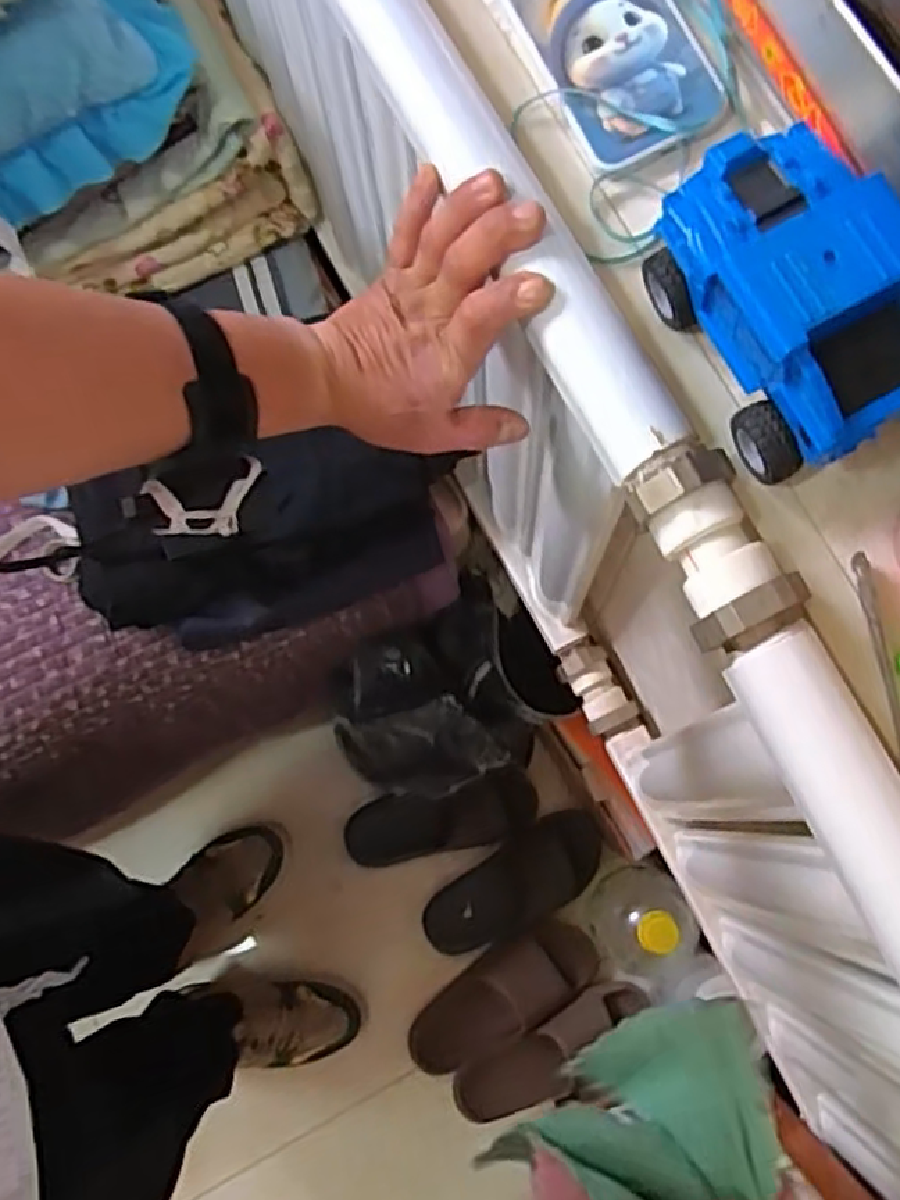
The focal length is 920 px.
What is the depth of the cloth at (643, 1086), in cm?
51.4
